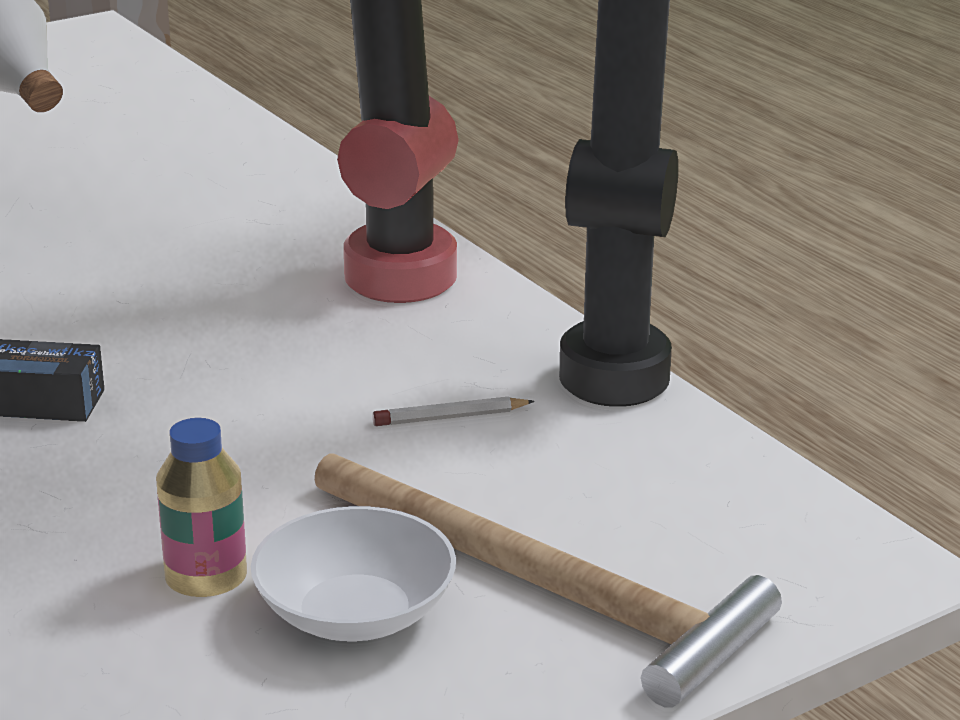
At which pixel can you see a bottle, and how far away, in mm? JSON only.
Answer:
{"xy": [201, 512], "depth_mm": 1140}

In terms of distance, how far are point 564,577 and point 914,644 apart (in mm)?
212

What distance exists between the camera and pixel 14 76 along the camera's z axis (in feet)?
5.00

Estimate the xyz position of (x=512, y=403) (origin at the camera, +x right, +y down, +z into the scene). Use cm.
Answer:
(2.3, 3.1, 136.1)

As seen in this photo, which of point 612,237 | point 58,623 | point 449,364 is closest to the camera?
point 58,623

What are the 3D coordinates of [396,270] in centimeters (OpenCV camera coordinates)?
(-6.5, -6.9, 149.7)

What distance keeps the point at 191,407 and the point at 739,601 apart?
1.462 ft

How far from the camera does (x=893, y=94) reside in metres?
3.83

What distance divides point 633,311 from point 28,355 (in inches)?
16.73

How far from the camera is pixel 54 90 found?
5.010 ft

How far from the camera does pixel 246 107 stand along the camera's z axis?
1.88 meters

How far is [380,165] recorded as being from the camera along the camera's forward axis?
4.811 feet

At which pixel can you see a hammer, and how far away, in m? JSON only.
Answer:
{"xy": [579, 581], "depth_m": 1.148}

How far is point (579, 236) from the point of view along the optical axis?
323.3cm

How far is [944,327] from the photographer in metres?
2.95

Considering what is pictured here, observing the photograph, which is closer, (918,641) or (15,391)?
(918,641)

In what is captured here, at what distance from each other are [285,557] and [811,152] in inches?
100.33

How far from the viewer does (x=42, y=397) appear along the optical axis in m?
1.34

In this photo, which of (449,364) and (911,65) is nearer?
(449,364)
